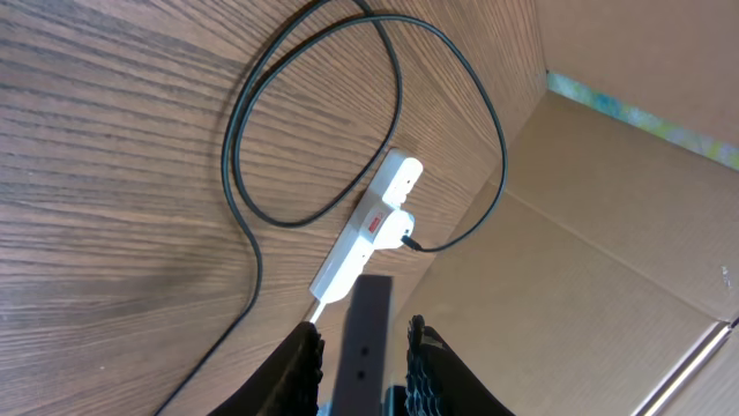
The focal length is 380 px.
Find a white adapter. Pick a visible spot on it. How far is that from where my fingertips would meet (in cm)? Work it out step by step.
Where the fingertips would meet: at (367, 341), depth ≈ 9.5 cm
White adapter: at (381, 223), depth ≈ 40.5 cm
Forward = object depth - fingertip depth = 40.5 - 9.5 = 31.0 cm
Right of the fingertips ≈ 1.3 cm
Down from the fingertips ≈ -1.8 cm
Total distance = sqrt(forward^2 + right^2 + down^2) = sqrt(31.0^2 + 1.3^2 + (-1.8)^2) = 31.1 cm
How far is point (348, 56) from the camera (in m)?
0.301
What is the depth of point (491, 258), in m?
0.739
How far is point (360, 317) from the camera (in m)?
0.069
